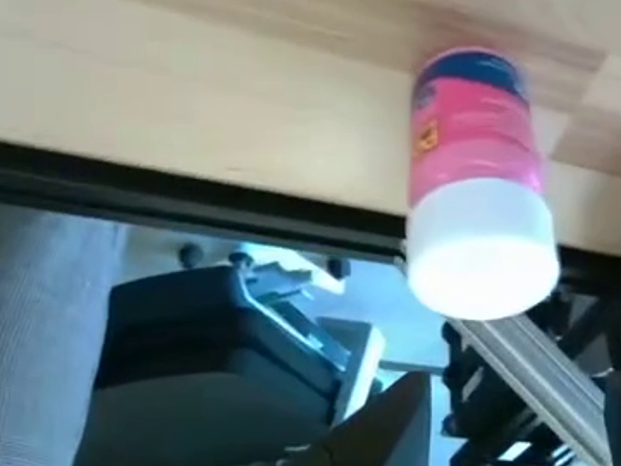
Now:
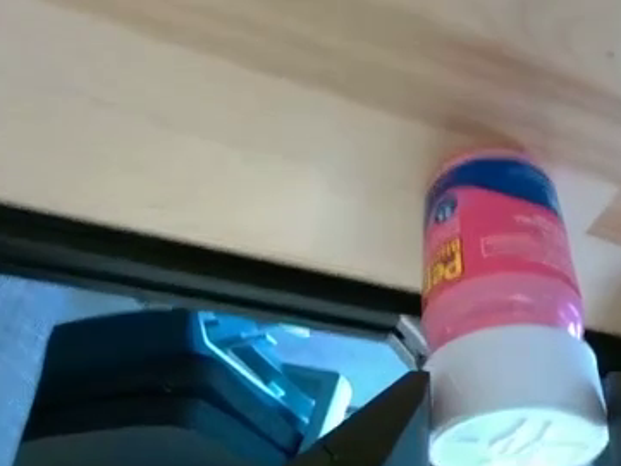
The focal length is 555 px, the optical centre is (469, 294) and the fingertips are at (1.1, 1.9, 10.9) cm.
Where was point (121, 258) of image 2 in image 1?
[155, 195]
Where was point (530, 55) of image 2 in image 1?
[483, 10]
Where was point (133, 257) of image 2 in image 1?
[167, 193]
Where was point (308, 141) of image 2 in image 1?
[312, 89]
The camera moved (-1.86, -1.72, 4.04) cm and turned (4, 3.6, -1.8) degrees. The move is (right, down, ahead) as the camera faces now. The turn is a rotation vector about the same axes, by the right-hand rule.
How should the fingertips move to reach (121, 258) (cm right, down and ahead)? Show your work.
Match in image 1: (155, 195)
Lens distortion: small
With the camera's turn undone = (155, 195) rotated by (-4, -3.6, 1.8) degrees = (114, 221)
Parallax in y = 221 - 258 = -37 px
Pixels from centre = 221 - 294 = -73 px
Depth = (focal length · move down - pixels from centre · move ahead) / parallax = (555 · (-1.72) - (-73) · 4.04) / (-37) = (-954.6 - (-294.92)) / (-37) = -659.68 / (-37) = 17.8 cm
Right of the camera = (x - centre x) · depth / focal length = (121 - 469) · 17.8 / 555 = -11.2 cm
Down from the camera = (y - centre y) · depth / focal length = (258 - 294) · 17.8 / 555 = -1.2 cm
From the fingertips = (right, down, depth) - fingertips = (-11.2, -1.2, 17.8) - (1.1, 1.9, 10.9) = (-12.3, -3.1, 6.9) cm
Between the fingers? no
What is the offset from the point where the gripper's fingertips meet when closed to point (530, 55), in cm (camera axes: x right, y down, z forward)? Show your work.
Match in image 1: (483, 10)
Lens distortion: small
With the camera's turn undone = (483, 10) rotated by (-4, -3.6, 1.8) degrees = (456, 57)
Parallax in x = 456 - 530 = -74 px
Pixels from centre = 456 - 469 = -13 px
Depth = (focal length · move right - pixels from centre · move ahead) / parallax = (555 · (-1.86) - (-13) · 4.04) / (-74) = (-1032.3 - (-52.52)) / (-74) = -979.78 / (-74) = 13.2 cm
Right of the camera = (x - centre x) · depth / focal length = (530 - 469) · 13.2 / 555 = 1.5 cm
Down from the camera = (y - centre y) · depth / focal length = (55 - 294) · 13.2 / 555 = -5.7 cm
From the fingertips = (right, down, depth) - fingertips = (1.5, -5.7, 13.2) - (1.1, 1.9, 10.9) = (0.4, -7.6, 2.3) cm
Between the fingers? no
